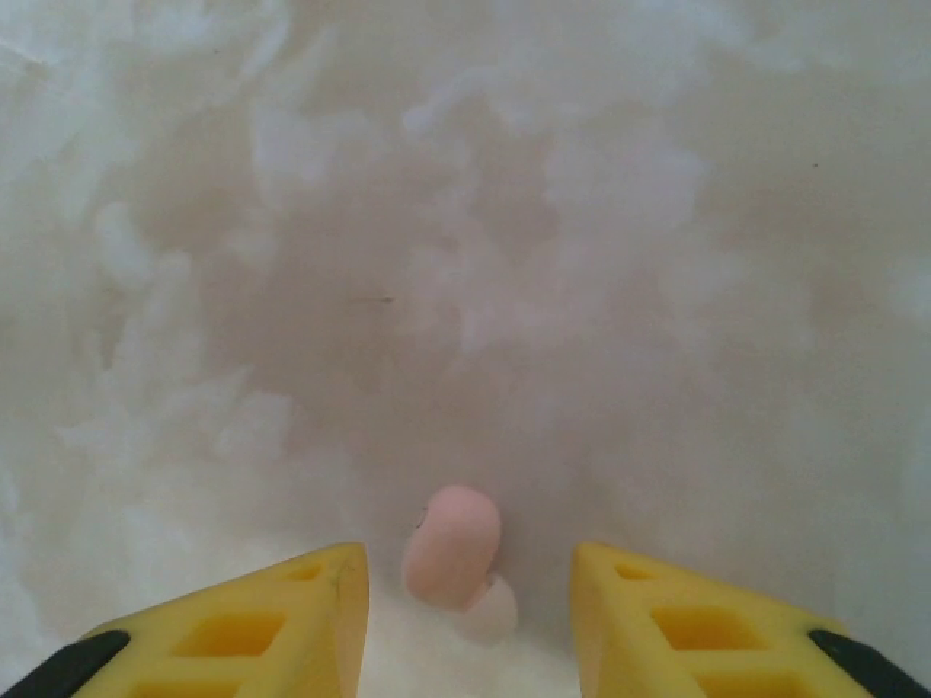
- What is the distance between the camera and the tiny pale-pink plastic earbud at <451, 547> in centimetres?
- about 10.1 centimeters
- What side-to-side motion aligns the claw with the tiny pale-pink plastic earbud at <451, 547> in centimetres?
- left 0.3 centimeters
